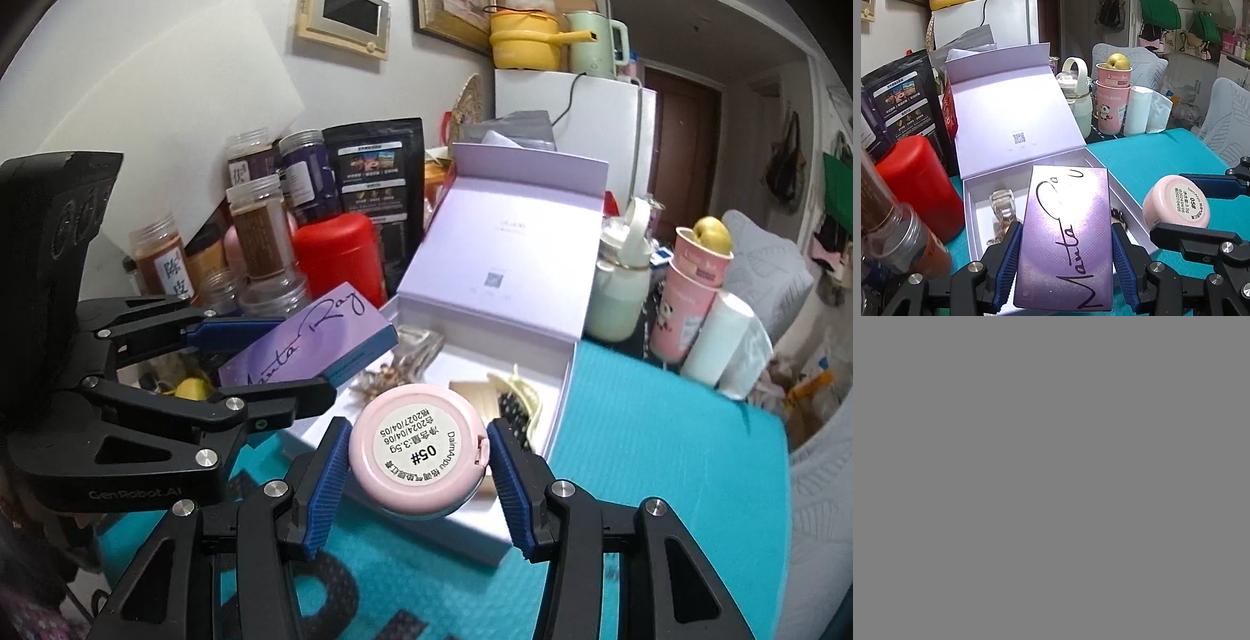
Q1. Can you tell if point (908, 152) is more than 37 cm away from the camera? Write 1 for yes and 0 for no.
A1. 0

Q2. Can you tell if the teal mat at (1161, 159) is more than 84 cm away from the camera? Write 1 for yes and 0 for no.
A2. 0

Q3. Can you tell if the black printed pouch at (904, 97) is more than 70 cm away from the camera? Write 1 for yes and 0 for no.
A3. 0

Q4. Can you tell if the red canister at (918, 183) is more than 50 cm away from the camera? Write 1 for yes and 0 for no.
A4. 0

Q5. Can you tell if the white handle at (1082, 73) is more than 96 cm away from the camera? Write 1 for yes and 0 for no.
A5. 0

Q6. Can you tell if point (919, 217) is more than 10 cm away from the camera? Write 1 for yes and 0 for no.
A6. 1

